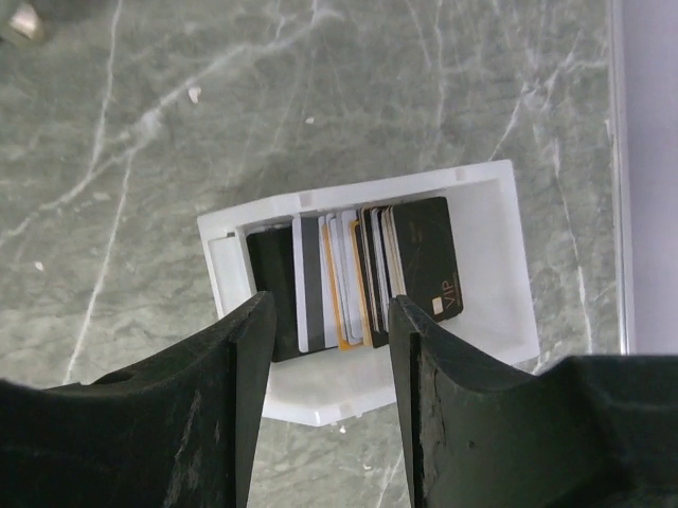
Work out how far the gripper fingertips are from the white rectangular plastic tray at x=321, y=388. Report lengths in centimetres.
Approximately 11 centimetres
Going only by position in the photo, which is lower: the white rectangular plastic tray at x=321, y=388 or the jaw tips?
The white rectangular plastic tray at x=321, y=388
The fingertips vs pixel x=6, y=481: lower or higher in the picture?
Higher
